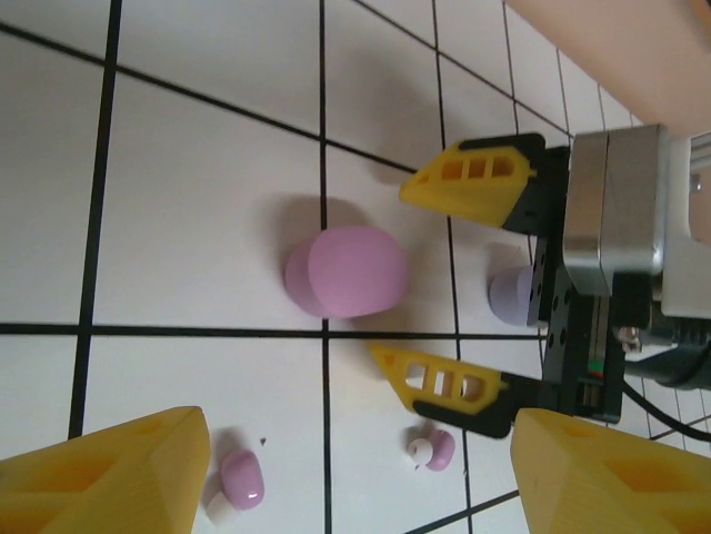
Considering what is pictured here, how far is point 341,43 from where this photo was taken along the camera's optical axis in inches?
9.81

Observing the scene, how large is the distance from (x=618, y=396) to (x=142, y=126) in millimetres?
207

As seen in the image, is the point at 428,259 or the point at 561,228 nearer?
the point at 561,228

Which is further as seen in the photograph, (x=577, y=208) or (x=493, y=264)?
(x=493, y=264)

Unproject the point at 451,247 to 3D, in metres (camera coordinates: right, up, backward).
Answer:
(0.063, 0.014, -0.283)

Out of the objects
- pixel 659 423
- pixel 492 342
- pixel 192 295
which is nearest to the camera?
pixel 192 295

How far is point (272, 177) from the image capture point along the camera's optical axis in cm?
20.5

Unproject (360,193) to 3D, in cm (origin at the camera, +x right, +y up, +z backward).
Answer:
(0.4, 4.1, -23.9)

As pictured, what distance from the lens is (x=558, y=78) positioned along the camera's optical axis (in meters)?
0.442

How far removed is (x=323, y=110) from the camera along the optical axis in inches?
9.17

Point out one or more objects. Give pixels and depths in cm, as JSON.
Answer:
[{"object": "white grid table", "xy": [201, 199], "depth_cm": 18.1}, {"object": "pink case", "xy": [343, 270], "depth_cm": 19.1}]

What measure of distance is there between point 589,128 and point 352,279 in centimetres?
41.1

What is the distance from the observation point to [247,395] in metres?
0.179

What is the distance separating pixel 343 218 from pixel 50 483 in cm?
17.8

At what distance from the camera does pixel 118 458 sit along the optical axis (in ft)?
0.227

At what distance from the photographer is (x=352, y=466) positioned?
206 millimetres

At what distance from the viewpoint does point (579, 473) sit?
0.065m

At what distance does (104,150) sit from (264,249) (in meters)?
0.072
